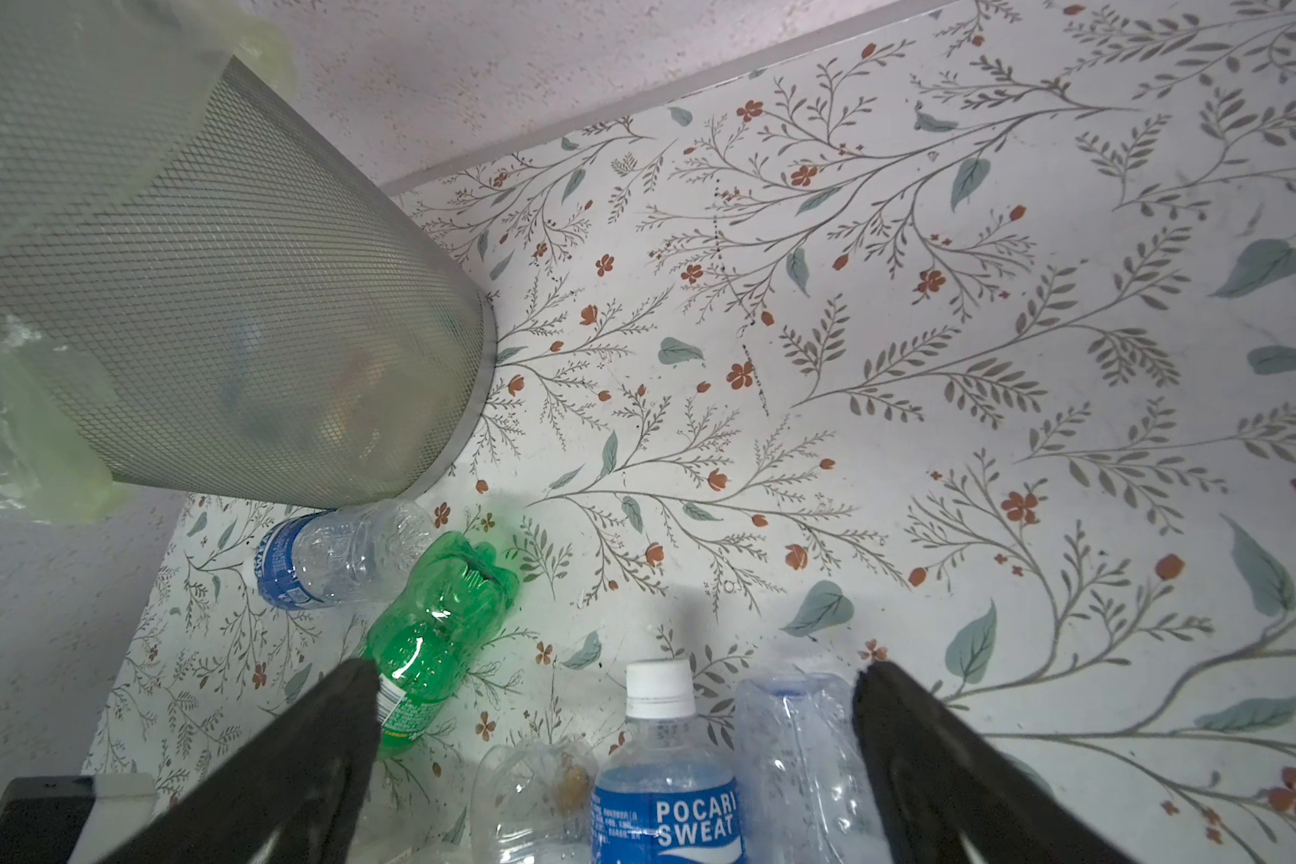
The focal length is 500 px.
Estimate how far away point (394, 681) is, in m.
0.28
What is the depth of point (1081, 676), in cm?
19.5
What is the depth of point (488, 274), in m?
0.44
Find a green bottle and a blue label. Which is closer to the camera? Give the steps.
Green bottle: at (439, 623), depth ≈ 29.0 cm
Blue label: at (648, 828), depth ≈ 19.0 cm
Compare the depths: 19.0 < 29.0
Closer to the camera: blue label
